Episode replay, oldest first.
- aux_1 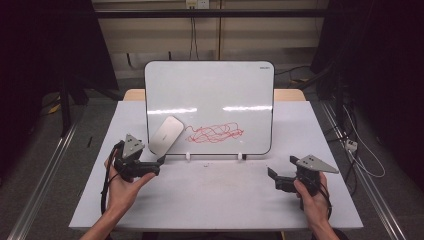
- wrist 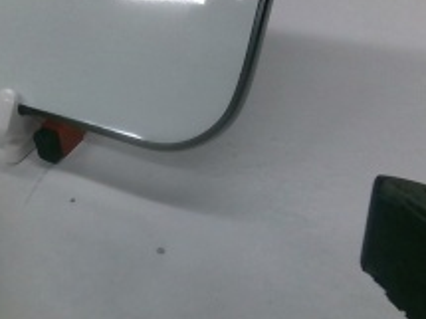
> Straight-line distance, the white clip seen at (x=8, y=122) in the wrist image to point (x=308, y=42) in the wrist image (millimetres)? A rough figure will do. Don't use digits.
One hundred ninety-four millimetres.
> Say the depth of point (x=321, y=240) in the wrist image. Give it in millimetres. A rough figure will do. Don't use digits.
One hundred seventy-six millimetres.
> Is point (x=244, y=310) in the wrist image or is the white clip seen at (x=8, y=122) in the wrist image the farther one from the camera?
The white clip seen at (x=8, y=122) in the wrist image.
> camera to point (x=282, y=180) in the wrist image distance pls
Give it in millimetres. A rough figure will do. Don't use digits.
One hundred ninety-nine millimetres.
